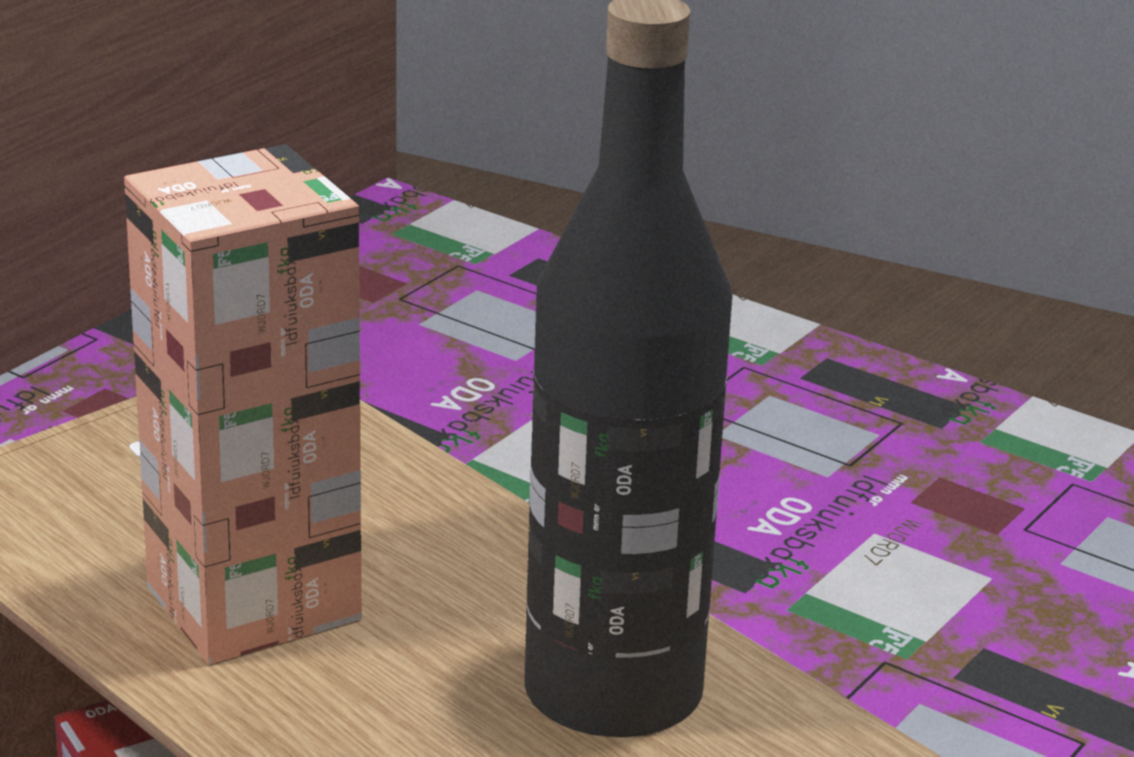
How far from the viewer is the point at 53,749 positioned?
1.307m

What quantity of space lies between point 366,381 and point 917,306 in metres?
2.163

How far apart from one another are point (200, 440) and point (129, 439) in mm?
225

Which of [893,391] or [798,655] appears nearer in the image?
[798,655]

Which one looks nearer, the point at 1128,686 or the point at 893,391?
the point at 1128,686

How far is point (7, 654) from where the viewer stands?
126.0 cm

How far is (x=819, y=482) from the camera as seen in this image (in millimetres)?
1770

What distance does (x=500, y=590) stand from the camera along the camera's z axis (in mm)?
1122

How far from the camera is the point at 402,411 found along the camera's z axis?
6.028 feet

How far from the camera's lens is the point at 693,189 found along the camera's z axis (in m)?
4.152

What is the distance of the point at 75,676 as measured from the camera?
4.258 ft

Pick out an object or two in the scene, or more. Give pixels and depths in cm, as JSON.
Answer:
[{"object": "bottle", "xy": [628, 412], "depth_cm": 95.7}]

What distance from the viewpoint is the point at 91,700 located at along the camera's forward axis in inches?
51.66

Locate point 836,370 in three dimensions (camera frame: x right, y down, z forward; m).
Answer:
(0.205, -0.006, 1.915)

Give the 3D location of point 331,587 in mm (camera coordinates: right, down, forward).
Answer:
(-101, 90, 1080)

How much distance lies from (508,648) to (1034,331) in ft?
9.442

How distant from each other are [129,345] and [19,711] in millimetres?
663

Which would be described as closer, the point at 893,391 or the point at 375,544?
the point at 375,544
